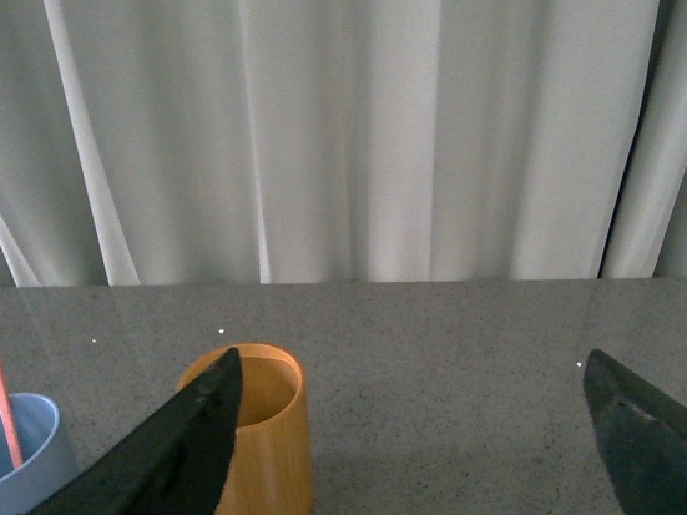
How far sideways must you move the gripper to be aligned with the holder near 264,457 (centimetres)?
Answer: I'd say 6.9 centimetres to the left.
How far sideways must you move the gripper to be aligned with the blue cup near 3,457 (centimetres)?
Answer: I'd say 26.1 centimetres to the left.
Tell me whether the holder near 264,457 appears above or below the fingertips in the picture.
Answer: The holder near 264,457 appears below the fingertips in the picture.
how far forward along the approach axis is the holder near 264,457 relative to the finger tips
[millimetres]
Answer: Something like 123 millimetres.
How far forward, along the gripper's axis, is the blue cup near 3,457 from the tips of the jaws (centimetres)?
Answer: It's 14.9 centimetres.
